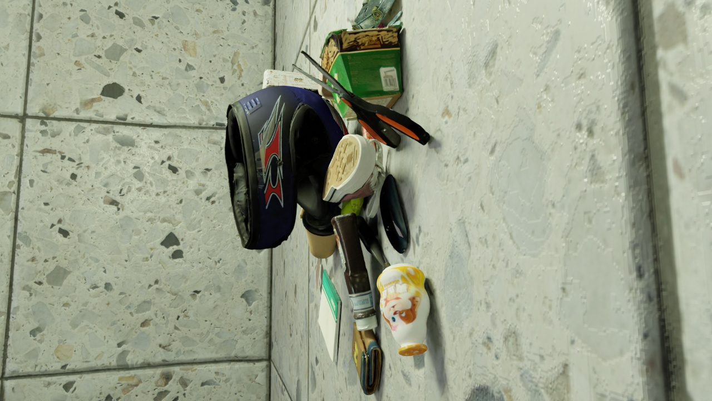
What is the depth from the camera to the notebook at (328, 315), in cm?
124.3
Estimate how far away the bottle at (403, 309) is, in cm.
63.7
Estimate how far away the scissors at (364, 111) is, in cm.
69.9
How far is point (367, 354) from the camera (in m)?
0.864
